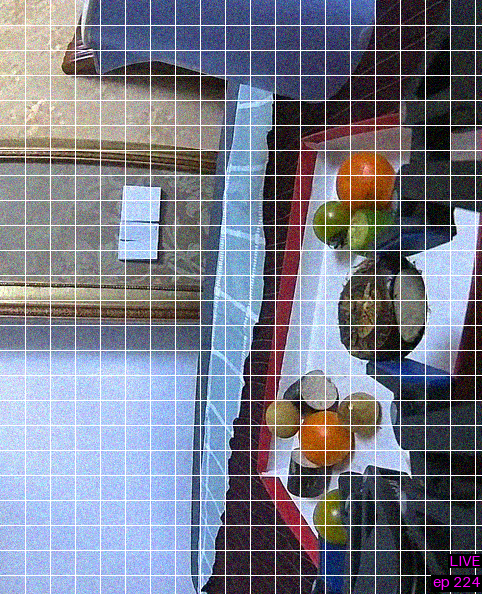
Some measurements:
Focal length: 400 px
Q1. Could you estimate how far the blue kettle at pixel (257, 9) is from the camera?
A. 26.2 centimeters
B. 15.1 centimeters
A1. A. 26.2 centimeters

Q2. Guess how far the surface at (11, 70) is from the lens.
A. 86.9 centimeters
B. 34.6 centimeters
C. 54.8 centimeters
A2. A. 86.9 centimeters

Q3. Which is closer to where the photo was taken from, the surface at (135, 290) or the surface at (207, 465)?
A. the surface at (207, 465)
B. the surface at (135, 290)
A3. A. the surface at (207, 465)

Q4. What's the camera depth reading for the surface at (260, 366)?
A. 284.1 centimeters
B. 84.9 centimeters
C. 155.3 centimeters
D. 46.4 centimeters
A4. D. 46.4 centimeters

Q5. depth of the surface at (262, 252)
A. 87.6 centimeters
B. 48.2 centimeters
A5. B. 48.2 centimeters

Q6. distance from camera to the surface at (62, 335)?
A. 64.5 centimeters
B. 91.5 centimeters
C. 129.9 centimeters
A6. B. 91.5 centimeters

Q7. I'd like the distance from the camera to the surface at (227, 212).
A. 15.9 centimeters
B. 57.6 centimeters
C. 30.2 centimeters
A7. B. 57.6 centimeters

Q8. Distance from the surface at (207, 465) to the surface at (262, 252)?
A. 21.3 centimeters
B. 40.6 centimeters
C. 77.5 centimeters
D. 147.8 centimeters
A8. B. 40.6 centimeters

